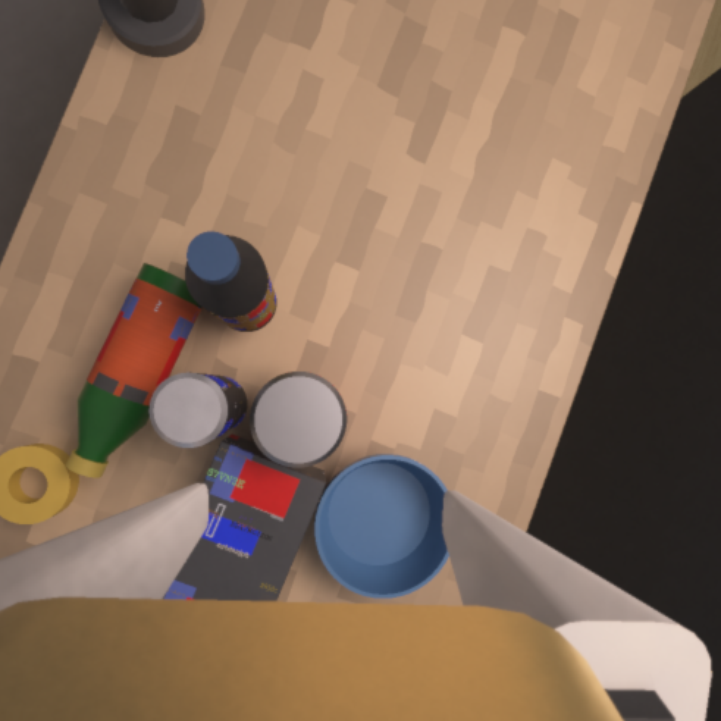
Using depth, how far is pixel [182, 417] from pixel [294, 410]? 8.0 centimeters
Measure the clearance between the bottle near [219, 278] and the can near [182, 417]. 4.5 centimeters
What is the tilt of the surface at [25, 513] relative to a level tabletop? 0°
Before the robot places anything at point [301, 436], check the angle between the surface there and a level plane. 0°
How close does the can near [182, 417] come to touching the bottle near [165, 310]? 2.0 centimeters
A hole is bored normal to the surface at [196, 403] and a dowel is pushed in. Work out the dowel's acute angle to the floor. 90°
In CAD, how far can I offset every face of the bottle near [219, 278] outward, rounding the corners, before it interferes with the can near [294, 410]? 5.1 centimeters
